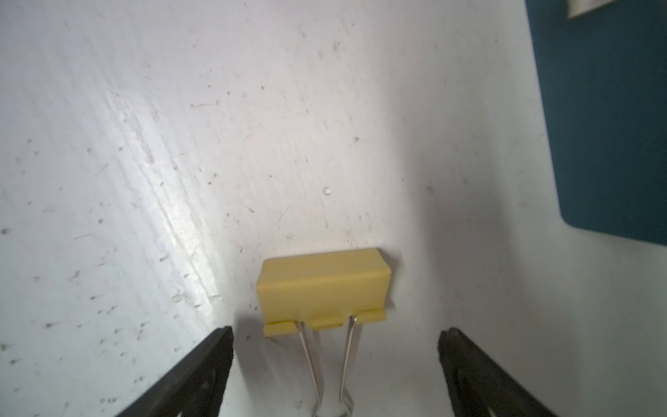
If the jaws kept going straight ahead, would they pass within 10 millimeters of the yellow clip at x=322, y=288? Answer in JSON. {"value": false}
